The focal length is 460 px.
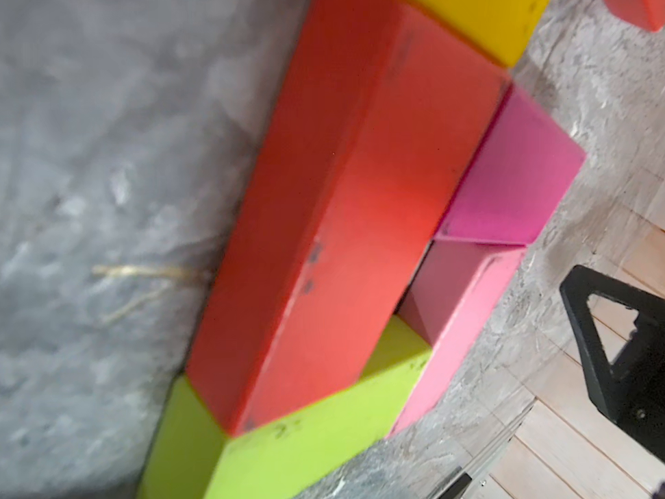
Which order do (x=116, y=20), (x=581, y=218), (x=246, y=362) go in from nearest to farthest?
(x=116, y=20), (x=246, y=362), (x=581, y=218)

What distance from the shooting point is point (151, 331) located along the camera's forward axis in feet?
0.23

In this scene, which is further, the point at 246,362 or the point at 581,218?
the point at 581,218

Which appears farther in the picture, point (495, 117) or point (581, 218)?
point (581, 218)

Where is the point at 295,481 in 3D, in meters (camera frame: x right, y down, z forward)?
(-0.007, 0.044, 0.098)

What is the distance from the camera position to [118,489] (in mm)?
87

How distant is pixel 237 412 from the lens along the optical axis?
7.0 centimetres

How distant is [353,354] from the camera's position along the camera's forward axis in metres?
0.08

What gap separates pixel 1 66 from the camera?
0.04 meters

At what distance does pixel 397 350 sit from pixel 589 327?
0.14 m

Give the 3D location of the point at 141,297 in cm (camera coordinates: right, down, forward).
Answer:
(-2.4, 0.6, 6.7)

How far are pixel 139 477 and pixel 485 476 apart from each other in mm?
671

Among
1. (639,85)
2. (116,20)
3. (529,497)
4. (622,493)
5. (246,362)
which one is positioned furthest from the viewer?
(529,497)

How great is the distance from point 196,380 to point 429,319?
54mm

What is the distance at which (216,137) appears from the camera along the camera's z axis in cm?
6.0

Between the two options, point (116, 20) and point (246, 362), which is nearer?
point (116, 20)

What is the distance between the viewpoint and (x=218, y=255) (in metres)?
0.07

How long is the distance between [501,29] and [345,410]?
71 mm

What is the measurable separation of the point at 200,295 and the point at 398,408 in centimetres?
6.3

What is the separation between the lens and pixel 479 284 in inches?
4.23

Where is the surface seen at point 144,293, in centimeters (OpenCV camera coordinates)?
(-2.4, 0.5, 6.7)

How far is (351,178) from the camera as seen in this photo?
0.185 feet
